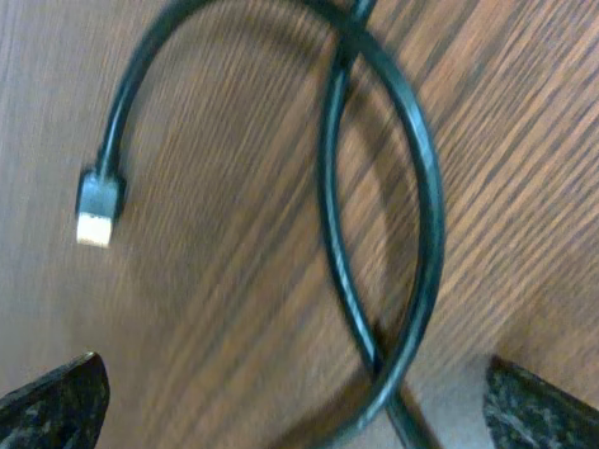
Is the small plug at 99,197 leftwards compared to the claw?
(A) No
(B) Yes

(B) Yes

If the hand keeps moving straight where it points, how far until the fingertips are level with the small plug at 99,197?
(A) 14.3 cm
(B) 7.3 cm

(B) 7.3 cm

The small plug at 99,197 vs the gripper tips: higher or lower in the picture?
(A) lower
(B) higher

(B) higher

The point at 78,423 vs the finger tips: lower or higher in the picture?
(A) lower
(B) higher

(A) lower

